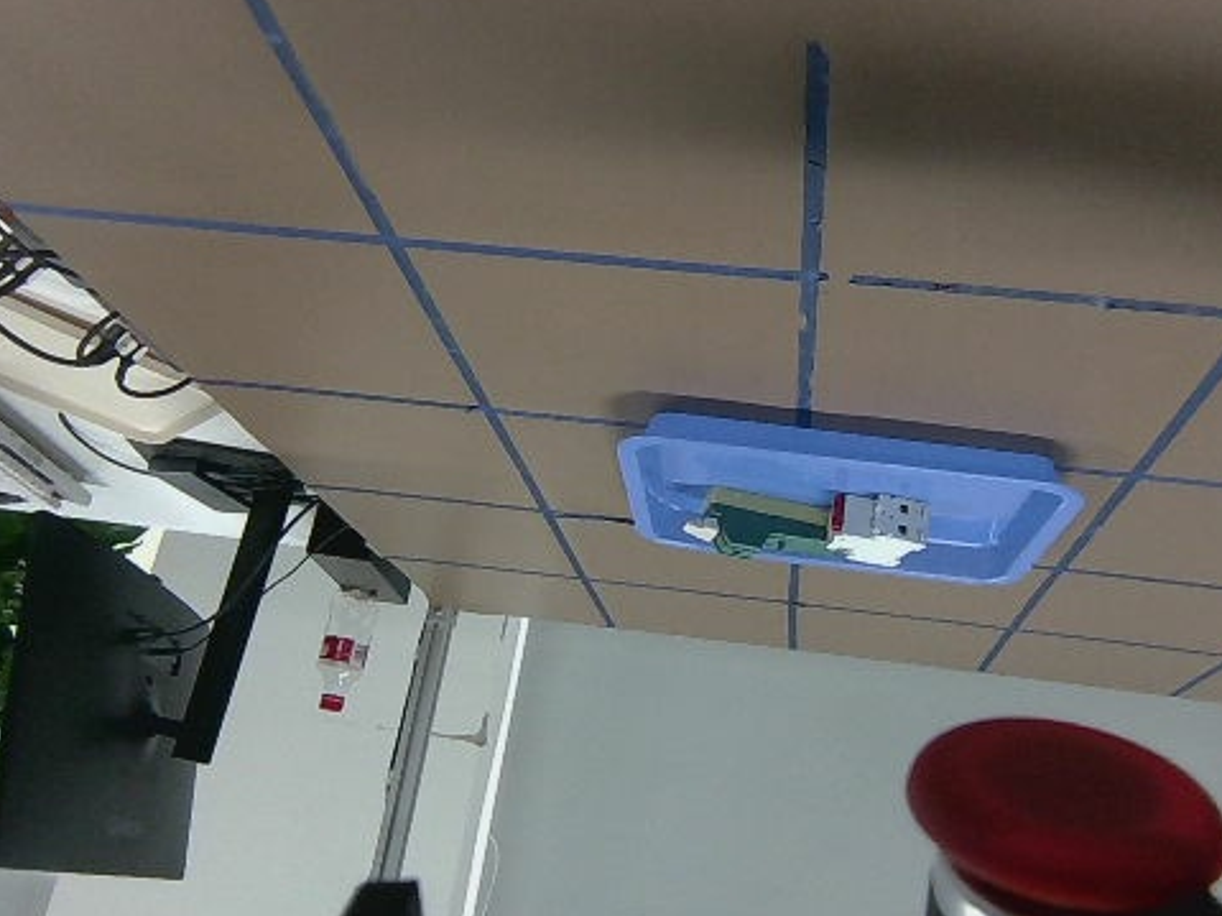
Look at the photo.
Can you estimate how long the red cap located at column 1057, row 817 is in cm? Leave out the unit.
4
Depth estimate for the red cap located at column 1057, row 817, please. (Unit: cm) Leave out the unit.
15
